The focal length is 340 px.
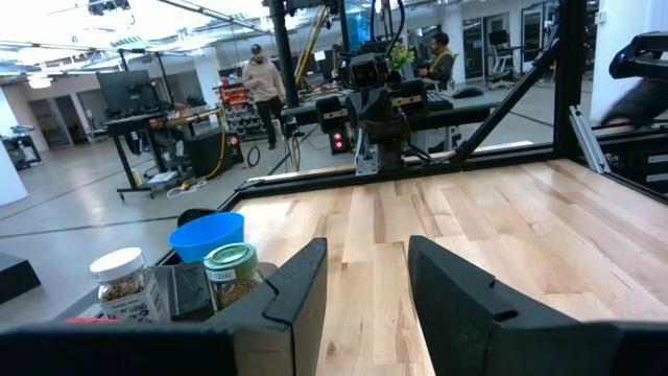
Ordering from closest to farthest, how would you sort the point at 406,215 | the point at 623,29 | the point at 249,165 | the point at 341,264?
the point at 341,264 → the point at 406,215 → the point at 623,29 → the point at 249,165

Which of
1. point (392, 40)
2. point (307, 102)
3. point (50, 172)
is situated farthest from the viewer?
point (50, 172)

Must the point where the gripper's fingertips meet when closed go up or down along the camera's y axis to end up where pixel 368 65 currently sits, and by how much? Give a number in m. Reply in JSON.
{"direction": "up", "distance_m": 0.231}

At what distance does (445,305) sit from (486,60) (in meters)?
5.398

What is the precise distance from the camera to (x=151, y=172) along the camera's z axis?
4.867 metres

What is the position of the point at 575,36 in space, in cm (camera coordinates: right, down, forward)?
(45.1, -29.4, 63.3)

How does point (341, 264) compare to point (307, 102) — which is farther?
point (307, 102)

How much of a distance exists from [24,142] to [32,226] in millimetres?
2212

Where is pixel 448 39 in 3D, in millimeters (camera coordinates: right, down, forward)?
(1442, -1975, 4364)

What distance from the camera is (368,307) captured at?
36.9cm

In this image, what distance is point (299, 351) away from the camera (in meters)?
0.064

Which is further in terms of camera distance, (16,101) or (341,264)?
(16,101)

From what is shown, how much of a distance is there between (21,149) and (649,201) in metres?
7.287

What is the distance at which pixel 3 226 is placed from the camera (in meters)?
4.204

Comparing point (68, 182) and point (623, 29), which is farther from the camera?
point (68, 182)

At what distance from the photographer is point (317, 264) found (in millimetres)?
83

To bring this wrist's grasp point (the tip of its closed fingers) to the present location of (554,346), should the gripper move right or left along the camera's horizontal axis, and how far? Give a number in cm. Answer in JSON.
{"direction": "right", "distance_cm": 1.9}

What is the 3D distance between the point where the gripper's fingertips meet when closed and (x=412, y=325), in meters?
0.259

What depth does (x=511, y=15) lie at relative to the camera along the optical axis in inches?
178.27

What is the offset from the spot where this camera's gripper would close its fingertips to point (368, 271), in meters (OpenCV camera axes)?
(0.031, 0.083, 0.326)

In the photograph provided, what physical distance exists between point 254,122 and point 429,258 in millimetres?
5570

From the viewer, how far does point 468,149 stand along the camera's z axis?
0.722 m

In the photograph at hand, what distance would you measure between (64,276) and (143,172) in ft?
8.361

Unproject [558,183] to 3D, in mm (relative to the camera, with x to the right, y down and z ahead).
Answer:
(390, -14, 591)

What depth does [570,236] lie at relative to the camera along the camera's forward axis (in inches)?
16.98

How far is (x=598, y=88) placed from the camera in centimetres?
323.1

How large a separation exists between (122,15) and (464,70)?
15.874 ft
